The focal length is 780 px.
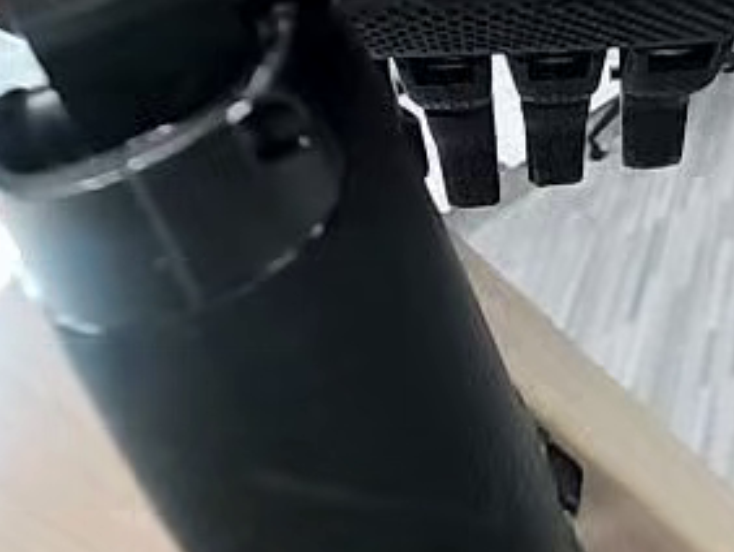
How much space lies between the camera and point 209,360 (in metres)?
0.059

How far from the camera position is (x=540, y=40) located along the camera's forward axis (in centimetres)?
7.9

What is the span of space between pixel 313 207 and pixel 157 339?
1.5 cm

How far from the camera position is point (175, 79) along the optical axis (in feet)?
0.190

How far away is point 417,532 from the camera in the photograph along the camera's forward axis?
6.4cm

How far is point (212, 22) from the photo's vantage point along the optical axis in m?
0.056

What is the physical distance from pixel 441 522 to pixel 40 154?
41mm

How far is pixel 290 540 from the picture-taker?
64 millimetres

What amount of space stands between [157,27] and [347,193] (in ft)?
0.057

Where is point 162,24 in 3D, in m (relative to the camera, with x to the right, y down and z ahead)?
(-0.014, -0.017, 0.056)

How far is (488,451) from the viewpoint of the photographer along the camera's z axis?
0.066 m

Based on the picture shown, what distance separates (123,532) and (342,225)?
0.114 m

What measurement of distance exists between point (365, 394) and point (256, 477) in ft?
0.035

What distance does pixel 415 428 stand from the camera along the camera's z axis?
6.3 centimetres

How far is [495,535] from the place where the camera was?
0.219 ft

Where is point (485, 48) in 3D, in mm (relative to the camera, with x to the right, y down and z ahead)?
(13, -24, 82)

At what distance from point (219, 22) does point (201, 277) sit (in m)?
0.018

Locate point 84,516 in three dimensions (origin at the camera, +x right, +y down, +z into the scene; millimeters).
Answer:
(-50, 43, 150)
